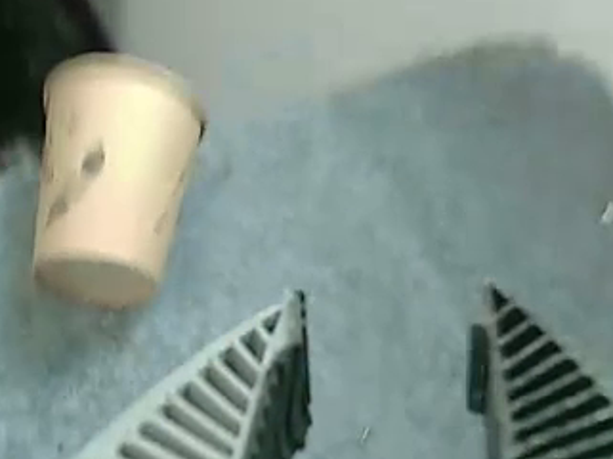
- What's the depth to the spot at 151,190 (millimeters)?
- Around 369 mm.
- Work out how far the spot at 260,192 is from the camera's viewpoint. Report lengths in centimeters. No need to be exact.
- Its depth is about 44 cm.
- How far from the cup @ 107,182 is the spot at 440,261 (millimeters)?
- The distance is about 170 mm.
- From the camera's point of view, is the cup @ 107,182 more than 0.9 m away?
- no
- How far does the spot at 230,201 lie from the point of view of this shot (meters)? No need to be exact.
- Roughly 0.44 m from the viewpoint.
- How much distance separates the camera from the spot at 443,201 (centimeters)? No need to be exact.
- Depth: 46 cm.
